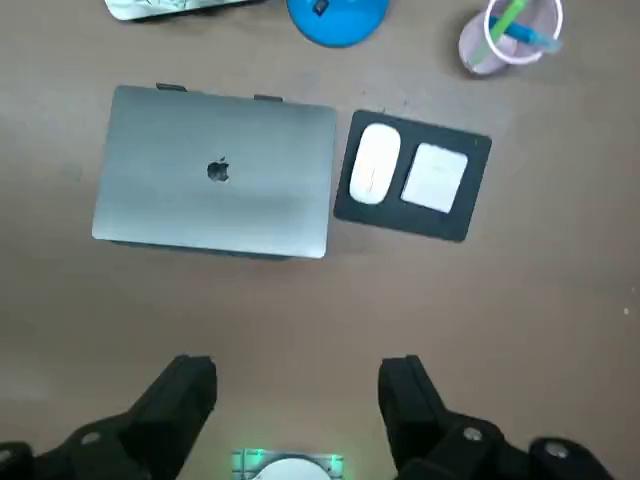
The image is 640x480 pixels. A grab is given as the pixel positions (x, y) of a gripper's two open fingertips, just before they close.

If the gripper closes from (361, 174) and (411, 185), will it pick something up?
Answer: No

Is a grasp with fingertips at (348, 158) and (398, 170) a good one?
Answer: Yes

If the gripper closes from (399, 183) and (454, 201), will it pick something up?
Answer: Yes

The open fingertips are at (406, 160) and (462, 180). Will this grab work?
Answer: Yes

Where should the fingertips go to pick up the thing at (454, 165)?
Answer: [[402, 173], [458, 189]]

